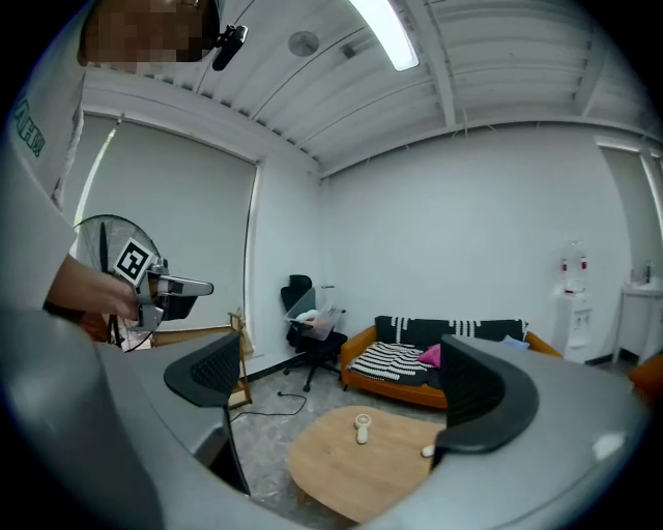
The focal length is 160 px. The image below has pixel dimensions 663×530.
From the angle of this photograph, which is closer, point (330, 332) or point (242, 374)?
point (242, 374)

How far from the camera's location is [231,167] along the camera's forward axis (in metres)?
1.480

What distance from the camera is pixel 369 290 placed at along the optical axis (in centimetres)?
184.2

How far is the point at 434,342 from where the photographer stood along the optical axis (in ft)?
4.110

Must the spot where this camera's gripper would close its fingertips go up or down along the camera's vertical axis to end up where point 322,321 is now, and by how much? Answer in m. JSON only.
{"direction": "down", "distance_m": 0.524}

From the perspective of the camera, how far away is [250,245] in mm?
1575

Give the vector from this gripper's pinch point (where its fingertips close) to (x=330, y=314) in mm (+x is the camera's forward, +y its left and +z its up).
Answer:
(1436, 14, -494)

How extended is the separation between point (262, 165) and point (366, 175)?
54.22 inches

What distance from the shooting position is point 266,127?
1510 mm

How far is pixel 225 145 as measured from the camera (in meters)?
1.337

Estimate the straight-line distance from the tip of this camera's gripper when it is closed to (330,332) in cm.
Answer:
179.0

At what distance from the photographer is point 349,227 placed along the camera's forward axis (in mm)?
2092

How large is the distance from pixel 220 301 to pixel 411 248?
204.6cm

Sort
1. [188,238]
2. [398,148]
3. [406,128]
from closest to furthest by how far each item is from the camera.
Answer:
[188,238] → [406,128] → [398,148]

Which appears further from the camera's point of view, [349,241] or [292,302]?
[349,241]

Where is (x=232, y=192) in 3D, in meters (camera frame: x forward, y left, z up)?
(1.507, 1.128, 0.768)

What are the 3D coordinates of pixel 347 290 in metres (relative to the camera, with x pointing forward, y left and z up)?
(2.014, -0.189, -0.392)

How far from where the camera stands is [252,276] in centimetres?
149.2

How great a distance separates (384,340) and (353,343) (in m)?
0.453

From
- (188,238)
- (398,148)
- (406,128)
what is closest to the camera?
(188,238)

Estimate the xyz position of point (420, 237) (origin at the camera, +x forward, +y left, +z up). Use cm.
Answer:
(154.6, -93.0, 24.4)

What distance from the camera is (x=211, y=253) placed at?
1.310m

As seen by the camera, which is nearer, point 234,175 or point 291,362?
point 234,175

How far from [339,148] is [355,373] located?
2.662m

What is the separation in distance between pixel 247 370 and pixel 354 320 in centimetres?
135.0

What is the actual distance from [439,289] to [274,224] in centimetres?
191.1

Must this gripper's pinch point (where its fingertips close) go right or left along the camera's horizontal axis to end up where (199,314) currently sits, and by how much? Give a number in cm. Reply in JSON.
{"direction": "left", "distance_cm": 121.6}
